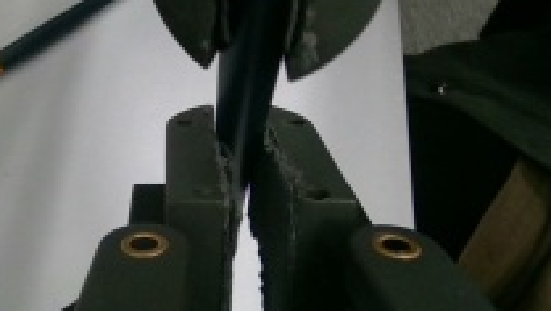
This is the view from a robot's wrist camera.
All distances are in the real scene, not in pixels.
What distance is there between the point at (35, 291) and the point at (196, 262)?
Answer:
13.2 centimeters
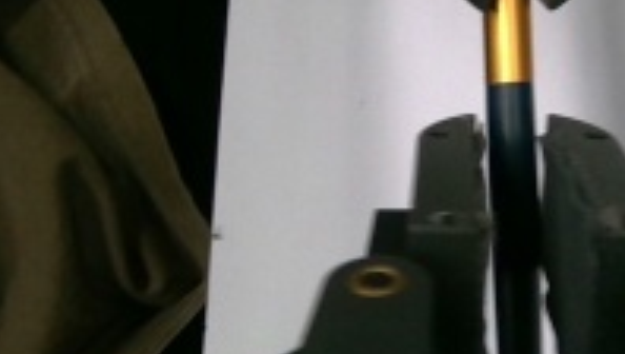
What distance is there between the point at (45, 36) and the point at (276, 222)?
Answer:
21.0 centimeters
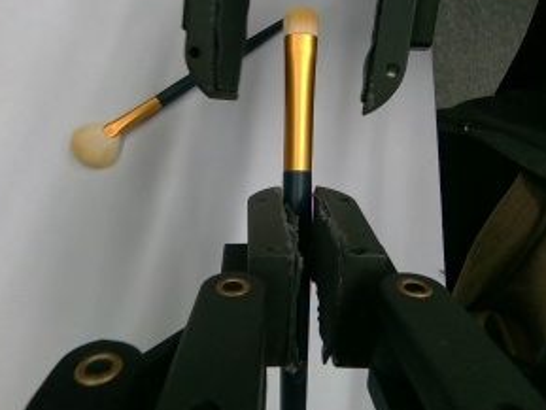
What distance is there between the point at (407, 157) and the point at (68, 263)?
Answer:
19.3 centimeters
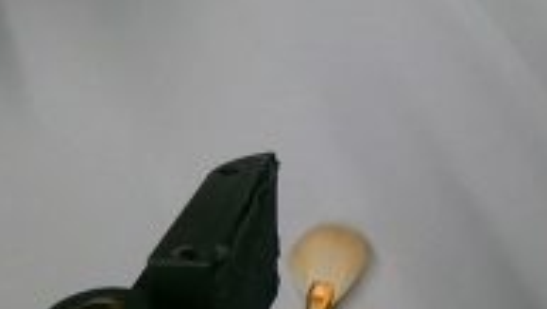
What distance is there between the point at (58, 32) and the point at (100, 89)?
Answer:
3.9 centimeters
